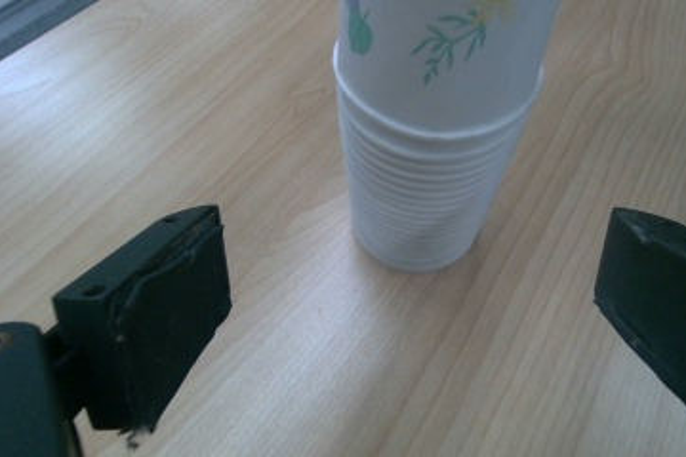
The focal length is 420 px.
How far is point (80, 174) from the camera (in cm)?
25.2
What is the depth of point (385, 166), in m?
0.15
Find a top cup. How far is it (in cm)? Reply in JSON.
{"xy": [439, 58], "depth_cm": 10.9}
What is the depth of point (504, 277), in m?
0.22
